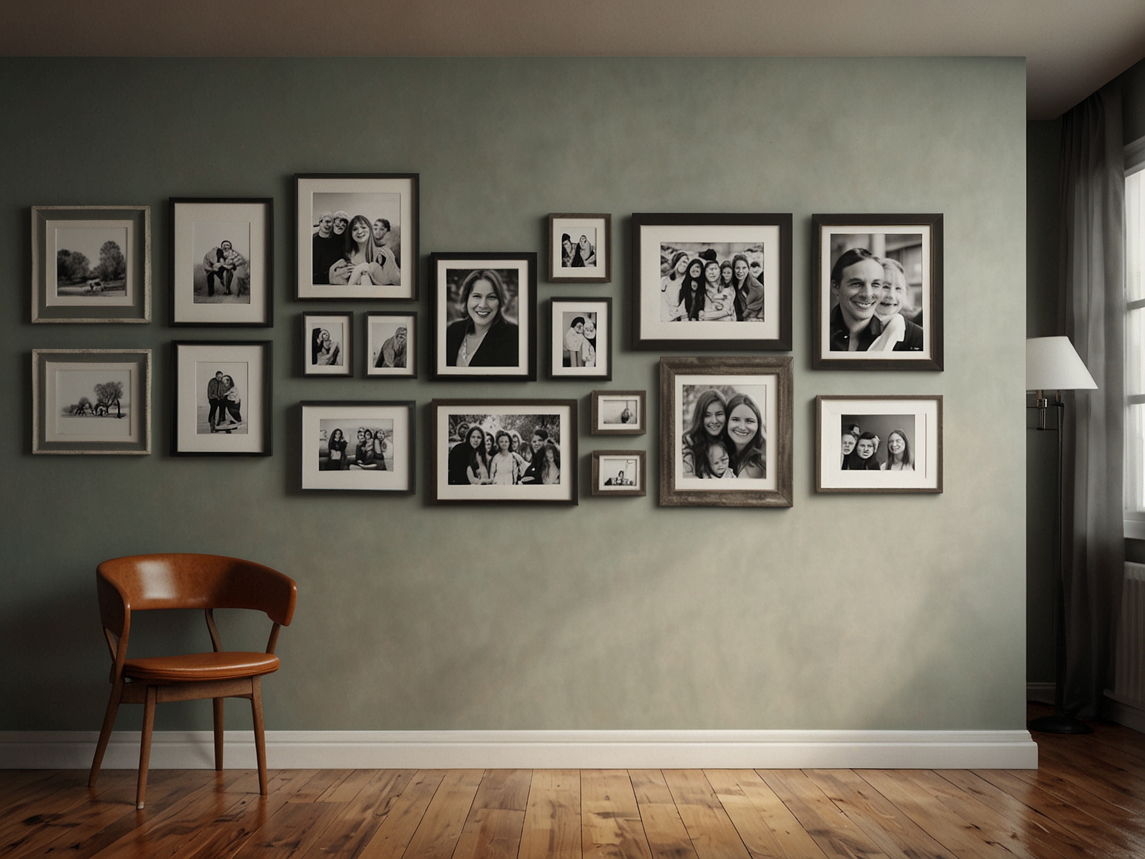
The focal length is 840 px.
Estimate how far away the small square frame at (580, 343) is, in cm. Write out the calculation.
Edges: (582, 297), (582, 378)
Actual size ≈ 33.1 cm
Size in pixels = 378 - 297 = 81 px
Depth = focal length × actual size / size in pixels = 840 × 33.1 / 81 = 343.3 cm
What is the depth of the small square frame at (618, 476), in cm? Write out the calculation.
Edges: (590, 473), (646, 473)
Actual size ≈ 22.7 cm
Size in pixels = 646 - 590 = 56 px
Depth = focal length × actual size / size in pixels = 840 × 22.7 / 56 = 340.5 cm
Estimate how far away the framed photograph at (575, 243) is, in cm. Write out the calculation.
Edges: (579, 213), (579, 282)
Actual size ≈ 28.4 cm
Size in pixels = 282 - 213 = 69 px
Depth = focal length × actual size / size in pixels = 840 × 28.4 / 69 = 345.7 cm
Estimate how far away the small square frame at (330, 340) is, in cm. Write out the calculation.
Edges: (328, 313), (328, 375)
Actual size ≈ 25.5 cm
Size in pixels = 375 - 313 = 62 px
Depth = focal length × actual size / size in pixels = 840 × 25.5 / 62 = 345.5 cm
